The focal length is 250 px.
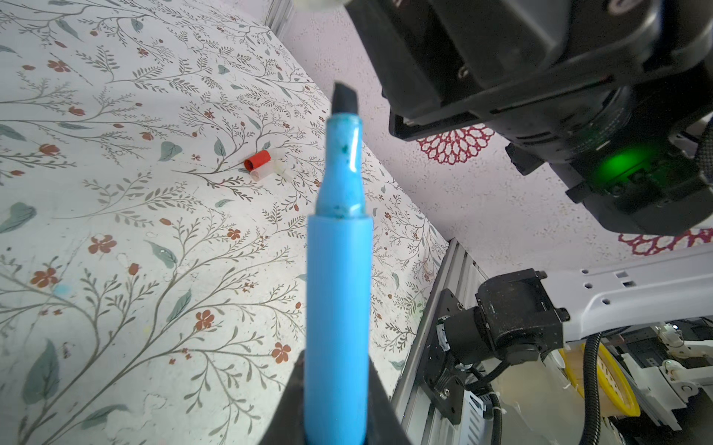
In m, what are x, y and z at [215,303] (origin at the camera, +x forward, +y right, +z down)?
(0.224, -0.107, 0.070)

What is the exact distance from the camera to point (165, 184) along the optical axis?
25.5 centimetres

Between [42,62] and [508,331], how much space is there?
559 millimetres

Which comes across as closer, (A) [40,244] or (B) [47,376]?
(B) [47,376]

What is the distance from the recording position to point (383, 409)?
0.208 feet

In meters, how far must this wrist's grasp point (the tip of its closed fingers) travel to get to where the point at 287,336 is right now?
0.168

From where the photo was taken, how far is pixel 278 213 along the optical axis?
0.327 meters

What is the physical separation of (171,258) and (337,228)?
0.225m

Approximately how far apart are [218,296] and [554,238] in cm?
65.2

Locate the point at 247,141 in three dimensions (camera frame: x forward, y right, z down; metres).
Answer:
(0.368, -0.130, -0.108)

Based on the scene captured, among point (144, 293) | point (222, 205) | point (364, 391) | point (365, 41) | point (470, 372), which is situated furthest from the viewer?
point (470, 372)

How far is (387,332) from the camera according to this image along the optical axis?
12.87 inches

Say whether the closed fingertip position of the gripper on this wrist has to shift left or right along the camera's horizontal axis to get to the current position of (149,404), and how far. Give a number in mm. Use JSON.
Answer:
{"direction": "left", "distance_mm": 122}

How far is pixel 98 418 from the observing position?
15.0cm

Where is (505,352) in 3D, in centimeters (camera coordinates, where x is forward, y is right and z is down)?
(29.5, 20.1, 14.7)

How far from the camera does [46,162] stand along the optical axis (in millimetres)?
205

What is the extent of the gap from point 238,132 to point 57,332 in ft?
0.925

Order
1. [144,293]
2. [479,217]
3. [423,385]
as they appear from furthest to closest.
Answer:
1. [479,217]
2. [423,385]
3. [144,293]

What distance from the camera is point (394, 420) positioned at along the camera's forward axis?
0.060 m

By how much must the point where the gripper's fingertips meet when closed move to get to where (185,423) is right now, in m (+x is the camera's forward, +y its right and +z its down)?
(0.077, -0.101, 0.080)

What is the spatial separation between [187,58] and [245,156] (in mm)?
189

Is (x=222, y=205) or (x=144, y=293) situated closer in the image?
(x=144, y=293)

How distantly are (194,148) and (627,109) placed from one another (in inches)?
14.45

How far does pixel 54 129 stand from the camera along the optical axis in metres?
0.221

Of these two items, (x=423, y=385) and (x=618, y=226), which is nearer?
(x=618, y=226)

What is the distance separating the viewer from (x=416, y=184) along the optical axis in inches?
25.28

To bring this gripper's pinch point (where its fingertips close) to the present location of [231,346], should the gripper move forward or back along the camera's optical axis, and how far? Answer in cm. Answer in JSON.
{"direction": "forward", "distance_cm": 11.8}
